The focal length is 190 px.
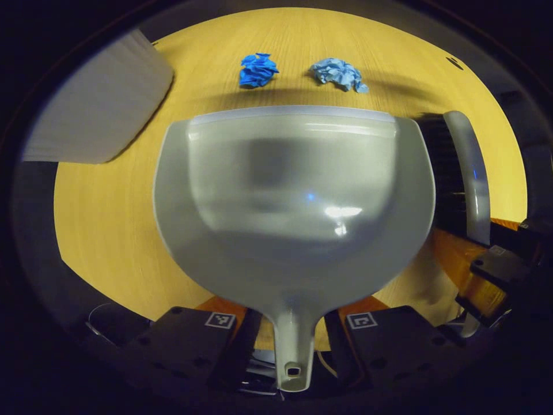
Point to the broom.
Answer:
(464, 173)

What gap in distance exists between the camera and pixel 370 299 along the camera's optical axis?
91 millimetres

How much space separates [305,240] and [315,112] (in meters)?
0.121

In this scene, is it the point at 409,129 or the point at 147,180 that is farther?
the point at 147,180

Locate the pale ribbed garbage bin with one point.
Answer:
[101,109]

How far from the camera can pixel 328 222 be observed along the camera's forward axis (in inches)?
5.57

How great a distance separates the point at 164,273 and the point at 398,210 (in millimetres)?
244

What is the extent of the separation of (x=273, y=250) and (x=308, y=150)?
3.74 inches

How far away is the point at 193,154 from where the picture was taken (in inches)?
5.79

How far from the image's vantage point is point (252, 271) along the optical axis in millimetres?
128

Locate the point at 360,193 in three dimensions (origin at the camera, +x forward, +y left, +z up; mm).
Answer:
(138, -68, 13)

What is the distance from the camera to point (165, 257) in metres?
0.166

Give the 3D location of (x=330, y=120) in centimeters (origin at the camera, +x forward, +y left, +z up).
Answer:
(13.3, -4.4, 8.3)

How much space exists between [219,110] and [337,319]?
21.2 cm

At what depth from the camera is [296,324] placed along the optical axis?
0.087m

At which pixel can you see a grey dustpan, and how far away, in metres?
[291, 196], 0.144 metres

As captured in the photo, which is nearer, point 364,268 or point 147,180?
point 364,268

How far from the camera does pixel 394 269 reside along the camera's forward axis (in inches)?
3.90

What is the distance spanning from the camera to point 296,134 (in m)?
0.139
